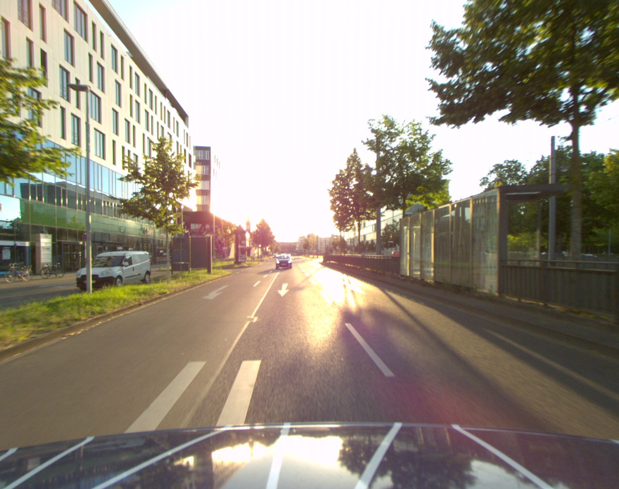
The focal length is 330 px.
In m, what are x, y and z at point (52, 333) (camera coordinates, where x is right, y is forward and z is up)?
(-5.38, 6.41, -1.87)

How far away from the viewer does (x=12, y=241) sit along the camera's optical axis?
2129 centimetres

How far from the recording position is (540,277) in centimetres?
689

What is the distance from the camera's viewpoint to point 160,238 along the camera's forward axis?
46655mm

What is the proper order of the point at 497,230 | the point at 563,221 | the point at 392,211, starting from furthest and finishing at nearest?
the point at 563,221 > the point at 392,211 > the point at 497,230

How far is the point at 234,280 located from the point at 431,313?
14535 millimetres

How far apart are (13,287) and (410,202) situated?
21077 mm

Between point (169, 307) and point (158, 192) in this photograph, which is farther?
point (158, 192)

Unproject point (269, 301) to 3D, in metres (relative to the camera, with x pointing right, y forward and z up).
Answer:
(-1.45, 11.28, -2.01)

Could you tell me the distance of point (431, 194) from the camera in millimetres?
15305

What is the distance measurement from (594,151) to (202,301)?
2410 inches

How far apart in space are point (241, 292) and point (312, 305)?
4.93m

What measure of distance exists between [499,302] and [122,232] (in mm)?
38130

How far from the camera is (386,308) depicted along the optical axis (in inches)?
377

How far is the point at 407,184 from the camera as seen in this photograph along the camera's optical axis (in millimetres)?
15293

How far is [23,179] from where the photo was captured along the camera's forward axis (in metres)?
5.38

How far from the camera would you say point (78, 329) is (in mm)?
6889

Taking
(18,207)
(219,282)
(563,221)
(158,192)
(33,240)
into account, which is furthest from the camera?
(563,221)

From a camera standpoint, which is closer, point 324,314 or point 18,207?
point 324,314

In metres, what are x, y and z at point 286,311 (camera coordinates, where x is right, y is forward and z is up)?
(-0.71, 9.38, -1.96)

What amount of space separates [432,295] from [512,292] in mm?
3435

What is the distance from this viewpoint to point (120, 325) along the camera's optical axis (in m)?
7.82

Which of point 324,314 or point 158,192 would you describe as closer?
point 324,314
